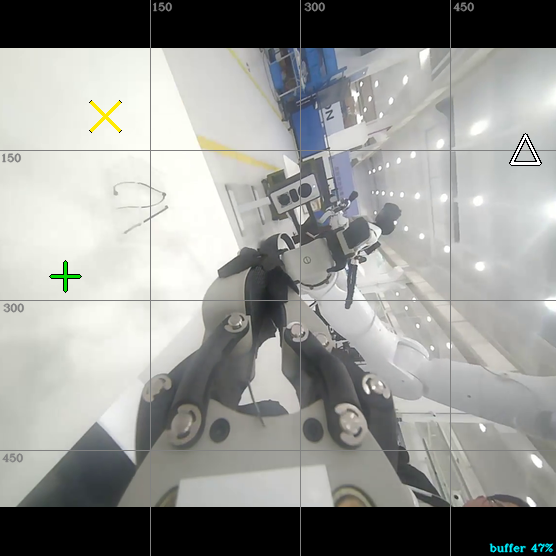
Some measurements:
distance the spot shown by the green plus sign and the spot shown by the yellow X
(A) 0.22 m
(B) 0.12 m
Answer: A
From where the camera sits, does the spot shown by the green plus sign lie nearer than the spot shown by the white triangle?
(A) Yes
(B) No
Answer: A
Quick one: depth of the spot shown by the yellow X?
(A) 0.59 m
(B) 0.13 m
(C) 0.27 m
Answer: C
